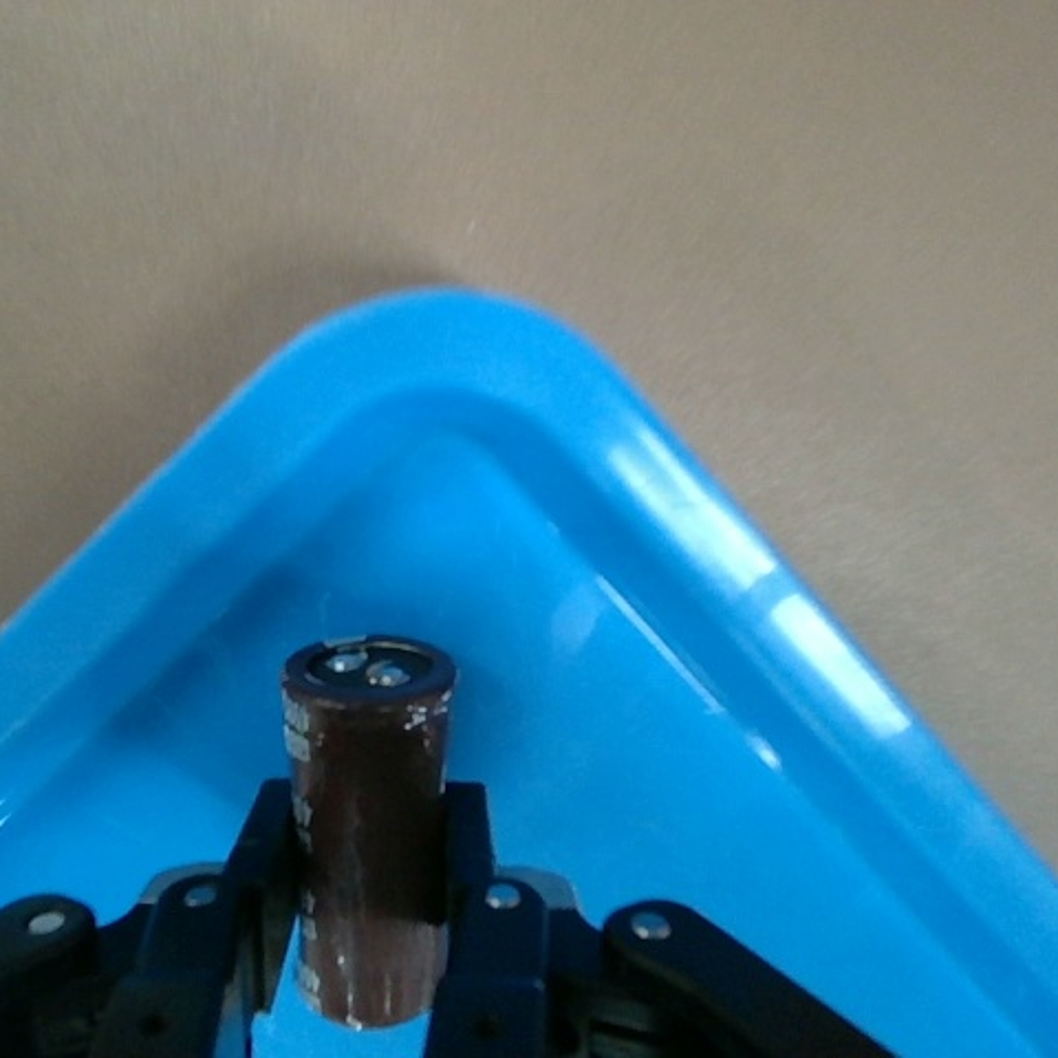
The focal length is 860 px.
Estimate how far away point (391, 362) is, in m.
0.122
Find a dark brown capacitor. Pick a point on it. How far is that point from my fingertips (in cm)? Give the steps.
Where the fingertips would meet: pixel (372, 861), depth ≈ 16.4 cm
Dark brown capacitor: pixel (364, 827), depth ≈ 13.5 cm
Forward = object depth - fingertip depth = 13.5 - 16.4 = -2.9 cm
Right of the fingertips ≈ 0.1 cm
Down from the fingertips ≈ -1.7 cm
Distance = √(forward² + right² + down²) = √((-2.9)² + 0.1² + (-1.7)²) = 3.4 cm
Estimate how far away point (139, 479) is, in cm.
15.9
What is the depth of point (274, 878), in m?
0.131
